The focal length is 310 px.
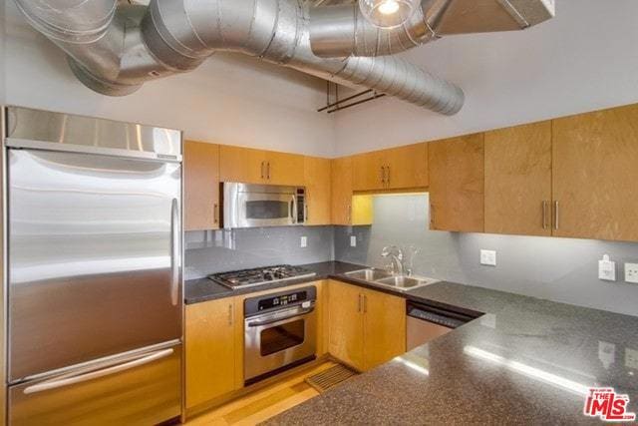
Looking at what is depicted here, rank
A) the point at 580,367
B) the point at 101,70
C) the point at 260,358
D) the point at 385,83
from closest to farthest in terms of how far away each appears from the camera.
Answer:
1. the point at 580,367
2. the point at 101,70
3. the point at 385,83
4. the point at 260,358

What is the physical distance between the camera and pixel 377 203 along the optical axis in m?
3.25

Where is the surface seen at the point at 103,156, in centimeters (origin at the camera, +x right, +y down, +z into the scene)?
(-124, -33, 178)

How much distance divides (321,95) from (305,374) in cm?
297

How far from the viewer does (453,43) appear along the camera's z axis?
2613 mm

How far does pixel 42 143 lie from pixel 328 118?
273 centimetres

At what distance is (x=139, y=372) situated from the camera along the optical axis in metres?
1.92

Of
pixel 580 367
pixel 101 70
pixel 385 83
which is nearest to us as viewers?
pixel 580 367

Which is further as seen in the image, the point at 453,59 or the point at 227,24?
the point at 453,59

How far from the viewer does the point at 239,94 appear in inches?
119

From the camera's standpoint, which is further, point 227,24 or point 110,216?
point 110,216

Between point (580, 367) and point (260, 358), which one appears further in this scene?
point (260, 358)

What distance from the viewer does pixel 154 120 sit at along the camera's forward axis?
2.56 metres

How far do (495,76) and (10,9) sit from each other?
11.1 feet

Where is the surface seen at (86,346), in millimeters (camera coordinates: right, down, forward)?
(-1305, 749, 1744)

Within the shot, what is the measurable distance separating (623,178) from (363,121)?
2.27m

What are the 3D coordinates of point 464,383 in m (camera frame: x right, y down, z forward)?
(0.50, 0.59, 1.08)

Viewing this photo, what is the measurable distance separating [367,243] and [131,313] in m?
2.22

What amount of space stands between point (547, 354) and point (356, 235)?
2.24 metres

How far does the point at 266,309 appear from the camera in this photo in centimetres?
252

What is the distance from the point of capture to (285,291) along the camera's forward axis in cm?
262

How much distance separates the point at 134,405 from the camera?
1926 mm

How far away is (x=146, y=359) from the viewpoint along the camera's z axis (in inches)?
76.4
